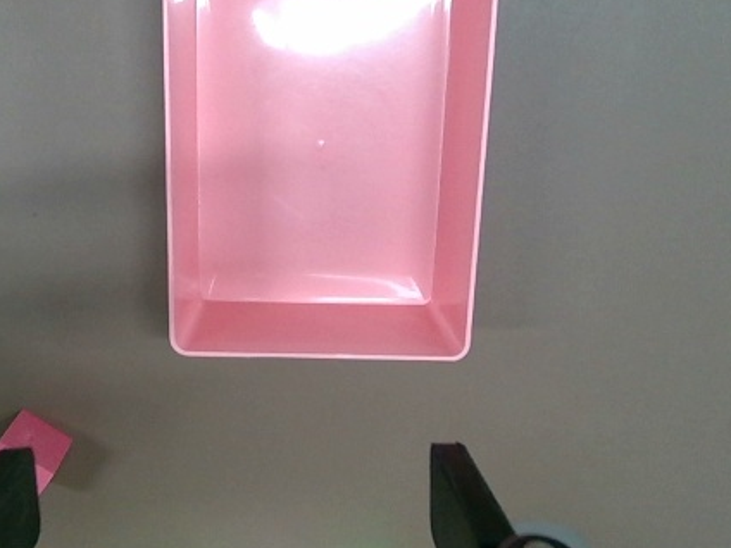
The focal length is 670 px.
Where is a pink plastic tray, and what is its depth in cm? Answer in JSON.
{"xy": [330, 61], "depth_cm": 57.7}
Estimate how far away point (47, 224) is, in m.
0.619
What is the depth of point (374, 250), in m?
0.616
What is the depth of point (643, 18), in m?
0.564
